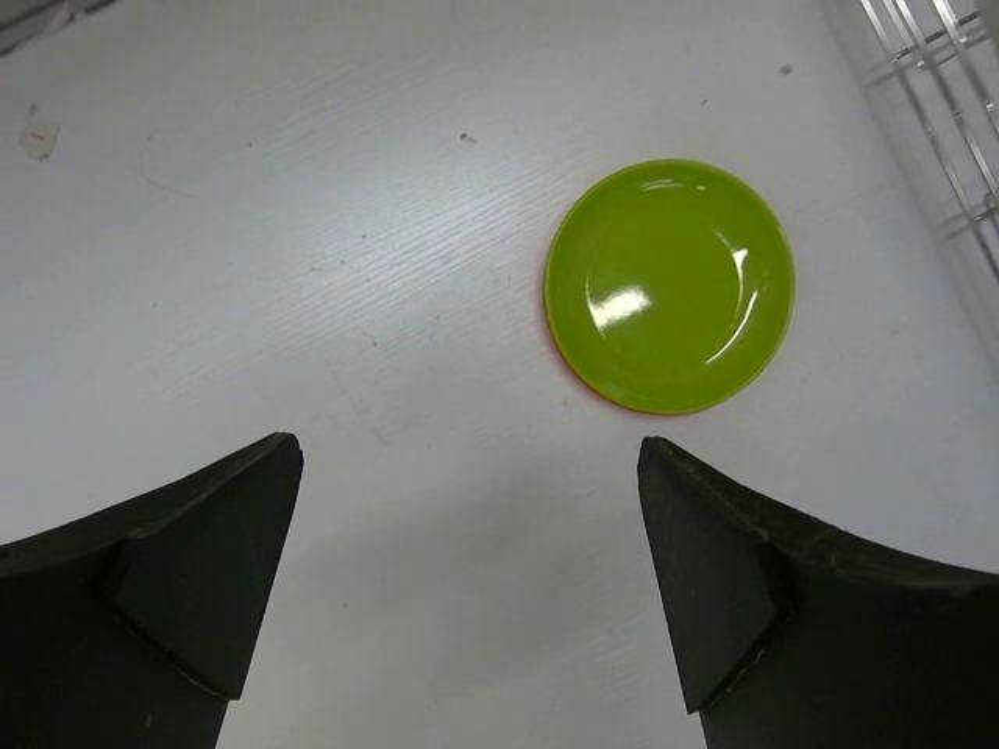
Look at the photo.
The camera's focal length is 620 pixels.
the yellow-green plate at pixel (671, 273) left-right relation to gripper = right
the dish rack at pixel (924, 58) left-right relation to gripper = right
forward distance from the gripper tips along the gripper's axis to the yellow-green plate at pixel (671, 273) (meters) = 0.209
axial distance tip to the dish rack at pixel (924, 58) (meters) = 0.320
